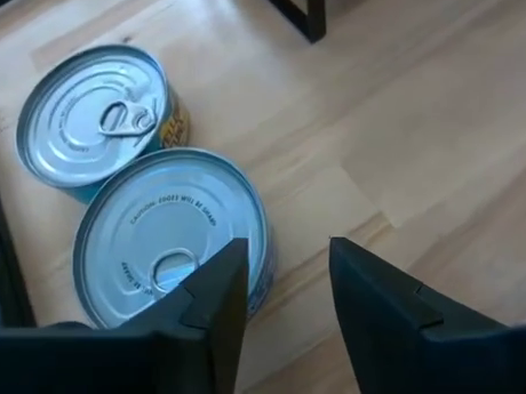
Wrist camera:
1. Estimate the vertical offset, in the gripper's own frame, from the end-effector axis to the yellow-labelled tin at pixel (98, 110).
Up: 3.0 centimeters.
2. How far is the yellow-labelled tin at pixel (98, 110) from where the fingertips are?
14.0 centimeters.
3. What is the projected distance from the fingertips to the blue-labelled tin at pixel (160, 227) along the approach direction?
4.8 centimeters.
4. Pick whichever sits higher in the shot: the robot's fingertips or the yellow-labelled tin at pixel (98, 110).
The yellow-labelled tin at pixel (98, 110).
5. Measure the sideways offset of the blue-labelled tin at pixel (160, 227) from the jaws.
Left: 5.3 centimeters.
